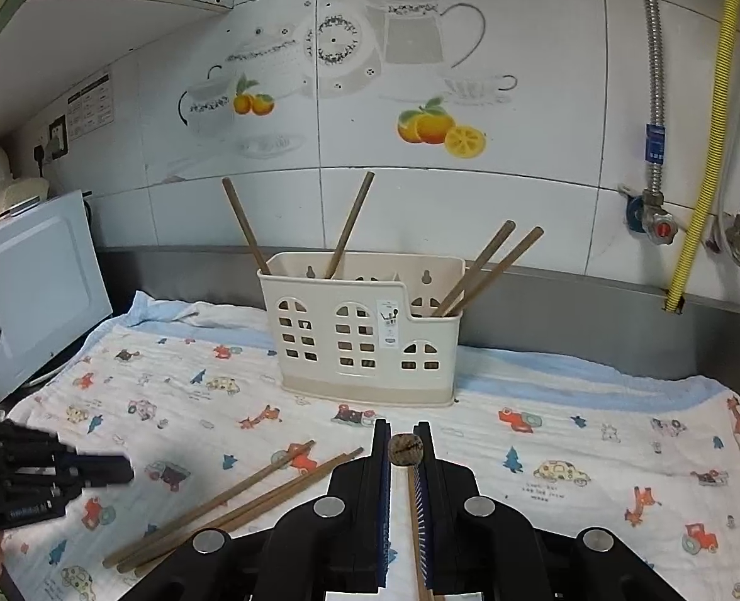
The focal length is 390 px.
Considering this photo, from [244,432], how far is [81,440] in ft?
0.719

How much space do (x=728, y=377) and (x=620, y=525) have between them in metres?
0.331

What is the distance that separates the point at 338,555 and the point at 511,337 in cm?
42.8

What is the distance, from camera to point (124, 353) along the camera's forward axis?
506 millimetres

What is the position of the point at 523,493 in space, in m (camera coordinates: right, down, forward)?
(0.129, 0.161, 0.279)

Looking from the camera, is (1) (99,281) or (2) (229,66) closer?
(2) (229,66)

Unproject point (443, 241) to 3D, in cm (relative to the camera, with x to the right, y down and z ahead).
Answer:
(8.7, -7.2, 45.7)

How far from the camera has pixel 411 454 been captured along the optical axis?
0.109 metres

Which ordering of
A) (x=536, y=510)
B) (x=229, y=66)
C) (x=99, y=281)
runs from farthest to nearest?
(x=99, y=281) > (x=229, y=66) > (x=536, y=510)

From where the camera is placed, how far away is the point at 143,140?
1.720 ft

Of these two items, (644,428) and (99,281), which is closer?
(644,428)

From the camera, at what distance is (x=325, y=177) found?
46.7 cm

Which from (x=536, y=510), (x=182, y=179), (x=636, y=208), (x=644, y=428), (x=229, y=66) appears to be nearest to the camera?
(x=536, y=510)

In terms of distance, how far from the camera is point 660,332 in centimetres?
38.0

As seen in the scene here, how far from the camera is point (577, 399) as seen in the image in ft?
1.239

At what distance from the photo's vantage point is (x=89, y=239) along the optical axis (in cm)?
54.3

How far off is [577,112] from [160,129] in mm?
578

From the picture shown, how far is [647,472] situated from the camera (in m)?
0.269

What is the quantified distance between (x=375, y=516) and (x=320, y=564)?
0.017 meters

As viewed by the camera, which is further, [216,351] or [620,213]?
[216,351]

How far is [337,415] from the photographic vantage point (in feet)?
1.263

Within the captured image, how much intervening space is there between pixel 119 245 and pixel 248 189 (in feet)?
1.169

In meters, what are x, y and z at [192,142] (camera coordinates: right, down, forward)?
(-0.265, -0.239, 0.501)
